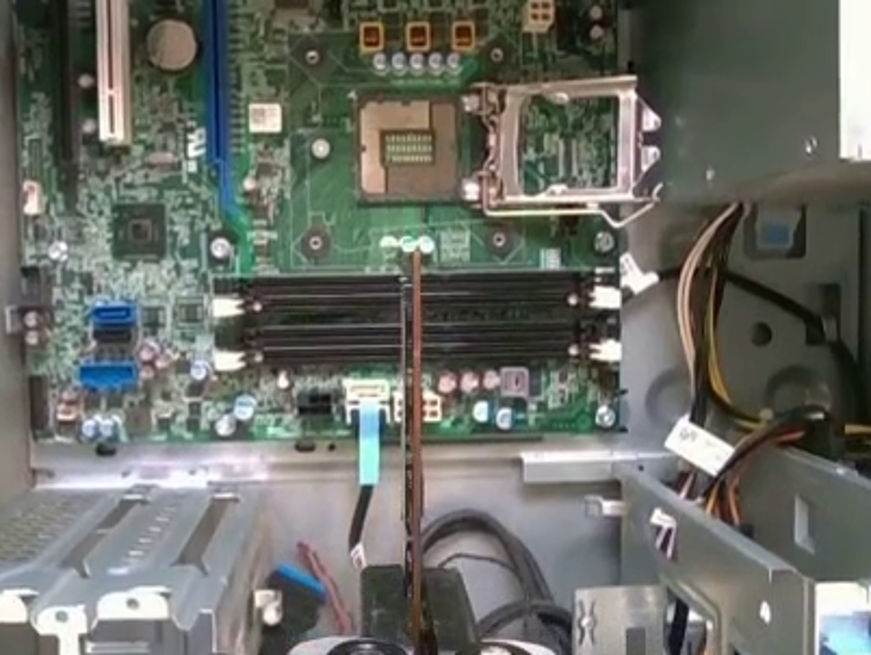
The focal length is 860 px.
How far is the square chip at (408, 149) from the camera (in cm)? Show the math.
Actual span: about 4.0 cm
Endpoints: (408, 100), (408, 200)
Apparent span = 200 - 100 = 100 px
Distance = focal length * actual span / apparent span = 860 * 4.0 / 100 = 34.4 cm
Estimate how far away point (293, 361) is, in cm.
34.9
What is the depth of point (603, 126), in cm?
35.0
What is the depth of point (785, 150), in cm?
23.7
